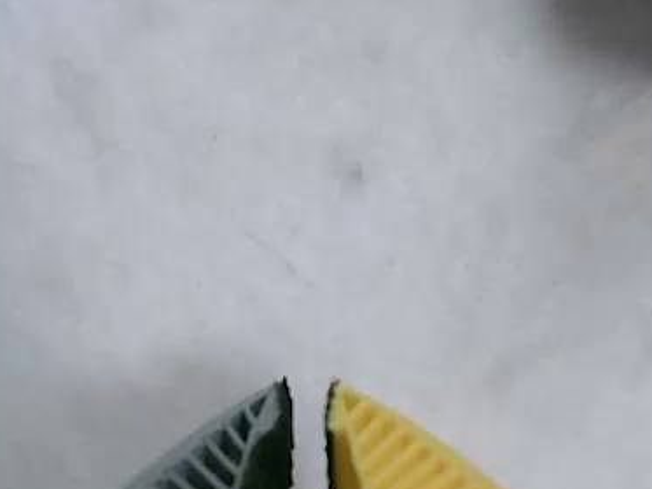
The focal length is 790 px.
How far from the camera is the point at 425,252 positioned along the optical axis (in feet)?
0.531

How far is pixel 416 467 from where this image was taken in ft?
0.351

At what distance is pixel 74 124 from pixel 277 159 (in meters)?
0.048

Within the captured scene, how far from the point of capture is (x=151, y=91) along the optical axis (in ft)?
0.592

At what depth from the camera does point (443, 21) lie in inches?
6.85

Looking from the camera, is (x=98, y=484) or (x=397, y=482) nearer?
(x=397, y=482)

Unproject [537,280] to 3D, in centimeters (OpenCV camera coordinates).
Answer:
(4.2, 0.7, 15.7)

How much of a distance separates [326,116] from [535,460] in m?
0.083

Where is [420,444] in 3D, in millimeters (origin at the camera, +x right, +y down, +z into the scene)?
(14, 29, 112)

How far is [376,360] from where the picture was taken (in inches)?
6.23

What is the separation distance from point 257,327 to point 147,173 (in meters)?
0.043

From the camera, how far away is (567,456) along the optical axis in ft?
0.485

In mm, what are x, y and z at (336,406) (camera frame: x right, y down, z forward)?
(2, 25, 123)

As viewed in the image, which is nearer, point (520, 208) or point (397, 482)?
point (397, 482)

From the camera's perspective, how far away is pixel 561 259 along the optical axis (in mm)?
157

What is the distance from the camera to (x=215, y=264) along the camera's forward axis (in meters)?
0.168

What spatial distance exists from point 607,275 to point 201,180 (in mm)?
87

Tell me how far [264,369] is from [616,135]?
0.286ft

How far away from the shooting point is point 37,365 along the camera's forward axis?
0.552 ft

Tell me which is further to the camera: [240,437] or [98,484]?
[98,484]

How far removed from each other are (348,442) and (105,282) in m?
0.079
